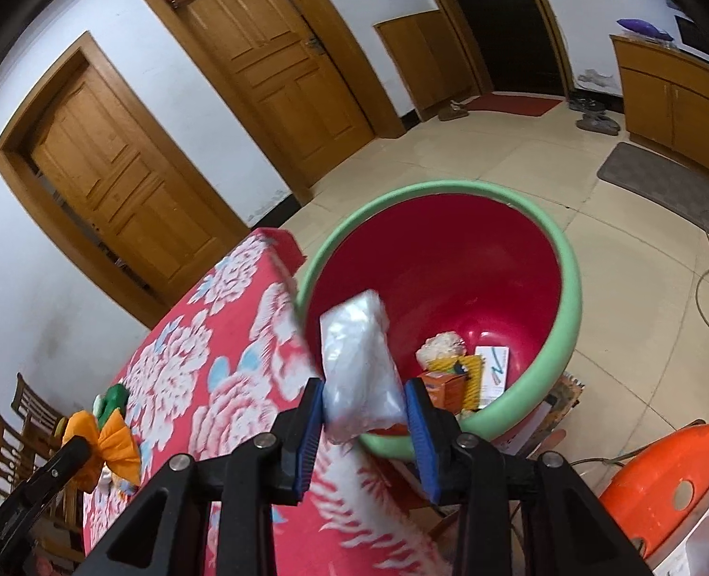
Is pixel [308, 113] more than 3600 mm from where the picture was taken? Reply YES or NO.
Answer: NO
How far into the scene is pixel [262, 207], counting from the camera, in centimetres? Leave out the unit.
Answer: 176.6
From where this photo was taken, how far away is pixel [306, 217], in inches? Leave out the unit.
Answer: 68.8
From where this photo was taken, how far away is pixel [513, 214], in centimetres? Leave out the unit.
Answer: 21.6
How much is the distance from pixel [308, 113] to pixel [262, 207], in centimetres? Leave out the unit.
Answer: 79.1
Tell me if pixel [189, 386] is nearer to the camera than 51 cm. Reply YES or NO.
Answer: YES
